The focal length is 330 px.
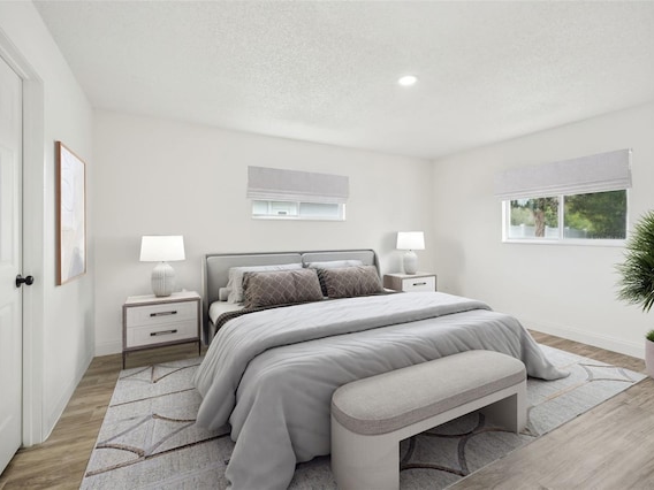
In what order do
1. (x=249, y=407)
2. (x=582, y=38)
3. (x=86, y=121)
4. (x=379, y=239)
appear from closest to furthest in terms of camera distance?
1. (x=249, y=407)
2. (x=582, y=38)
3. (x=86, y=121)
4. (x=379, y=239)

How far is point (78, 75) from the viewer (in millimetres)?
2726

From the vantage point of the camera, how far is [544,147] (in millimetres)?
3944

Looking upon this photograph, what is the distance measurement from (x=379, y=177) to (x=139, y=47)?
3.40 meters

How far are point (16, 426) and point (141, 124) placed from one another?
282 cm

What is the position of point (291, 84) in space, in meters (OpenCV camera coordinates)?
(-0.29, -1.33, 2.78)

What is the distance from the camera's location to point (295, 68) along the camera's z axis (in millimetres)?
2528

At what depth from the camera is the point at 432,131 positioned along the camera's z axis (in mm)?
3995

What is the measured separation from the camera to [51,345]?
7.22 feet

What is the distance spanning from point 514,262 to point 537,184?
1031 mm

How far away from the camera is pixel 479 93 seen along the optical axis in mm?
2926

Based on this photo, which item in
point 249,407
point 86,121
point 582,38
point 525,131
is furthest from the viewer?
point 525,131

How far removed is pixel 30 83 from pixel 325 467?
2.75m

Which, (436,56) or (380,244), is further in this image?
(380,244)

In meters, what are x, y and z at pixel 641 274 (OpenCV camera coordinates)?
(2.55, 0.24, 2.63)

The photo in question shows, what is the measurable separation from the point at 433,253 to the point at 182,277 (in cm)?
380

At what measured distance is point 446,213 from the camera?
526 cm

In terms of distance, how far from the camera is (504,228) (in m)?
4.48

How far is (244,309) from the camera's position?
302 centimetres

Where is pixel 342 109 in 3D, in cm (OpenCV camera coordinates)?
(16, -135, 332)

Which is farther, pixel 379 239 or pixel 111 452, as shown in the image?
pixel 379 239

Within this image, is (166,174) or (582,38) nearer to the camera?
(582,38)

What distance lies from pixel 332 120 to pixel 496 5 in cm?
200
